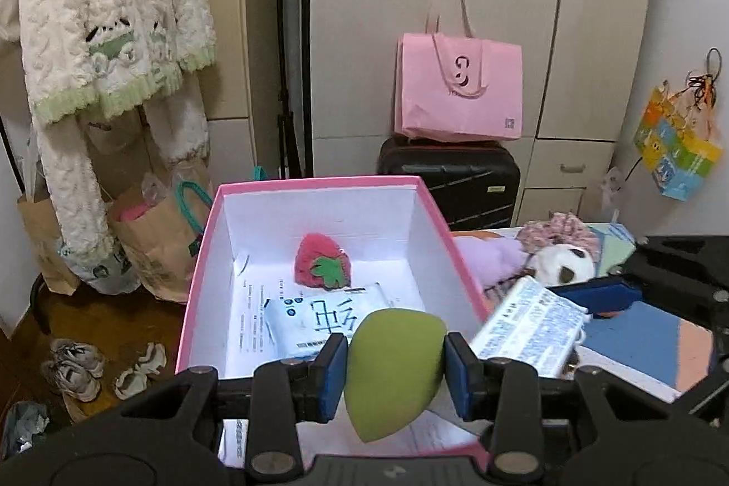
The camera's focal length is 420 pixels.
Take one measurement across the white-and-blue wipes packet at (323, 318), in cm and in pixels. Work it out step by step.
True size ≈ 11.8 cm
Edges: (268, 333), (387, 301)
Size in the image = sqrt((387 - 268)^2 + (333 - 301)^2) = 123 px
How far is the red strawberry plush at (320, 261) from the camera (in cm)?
42.8
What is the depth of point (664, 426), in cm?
6.1
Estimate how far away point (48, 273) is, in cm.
97.4
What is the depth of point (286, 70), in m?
1.19
